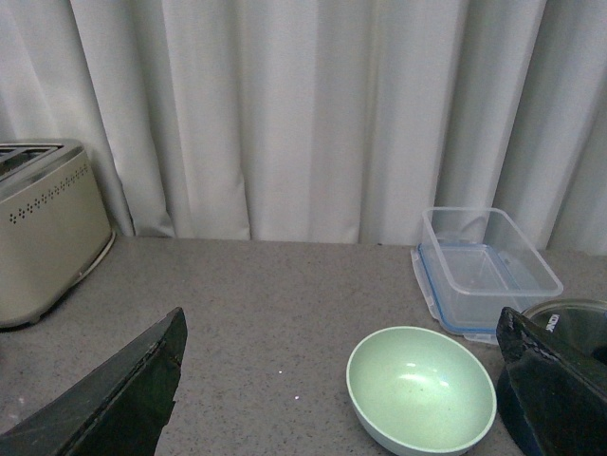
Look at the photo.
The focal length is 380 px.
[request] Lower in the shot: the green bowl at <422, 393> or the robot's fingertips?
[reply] the green bowl at <422, 393>
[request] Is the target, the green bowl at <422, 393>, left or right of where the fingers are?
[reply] right
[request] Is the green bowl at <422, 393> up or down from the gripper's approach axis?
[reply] down
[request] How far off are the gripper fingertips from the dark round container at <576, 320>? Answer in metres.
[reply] 0.393 m
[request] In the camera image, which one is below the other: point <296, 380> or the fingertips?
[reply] point <296, 380>
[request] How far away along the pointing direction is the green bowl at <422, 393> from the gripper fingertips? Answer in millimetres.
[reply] 185 mm
